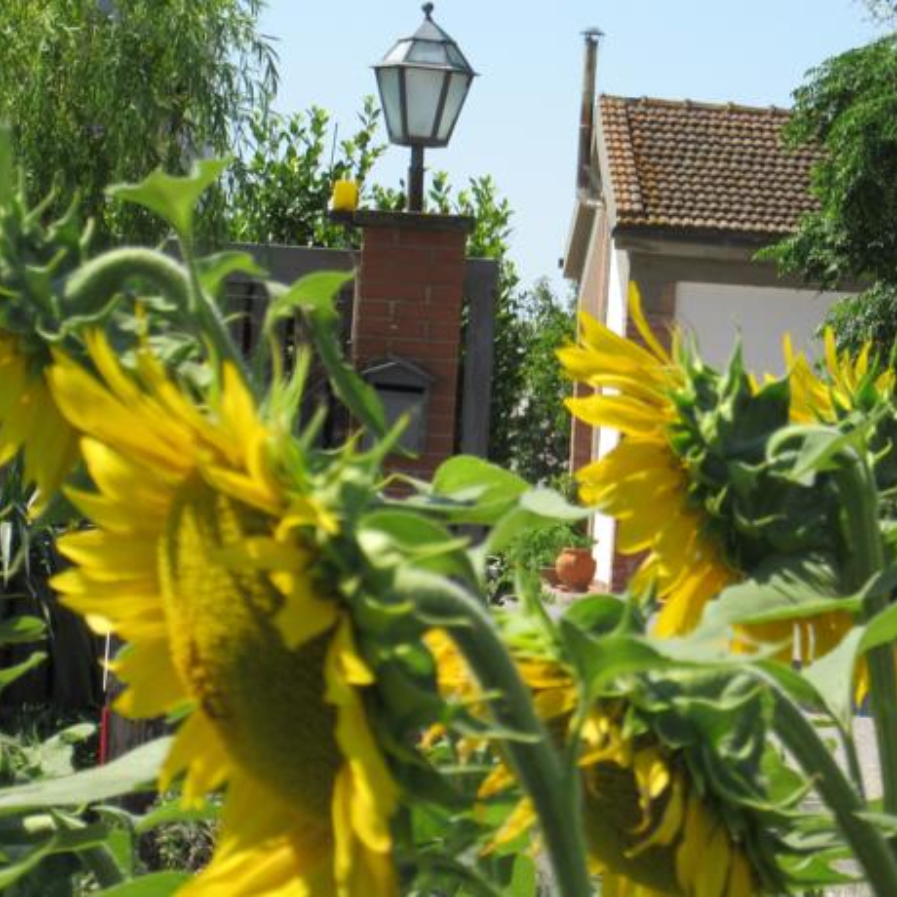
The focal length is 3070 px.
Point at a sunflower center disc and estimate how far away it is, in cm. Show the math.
Position in the image: (244, 654)
Edges: (182, 490), (314, 814)
Apparent size = √((314 − 182)² + (814 − 490)²) = 350 px
Actual size ≈ 18.4 cm
Depth = focal length × actual size / apparent size = 3070 × 18.4 / 350 = 161.4 cm
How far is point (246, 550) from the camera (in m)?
1.598
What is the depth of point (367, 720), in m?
1.609
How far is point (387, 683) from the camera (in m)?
1.609
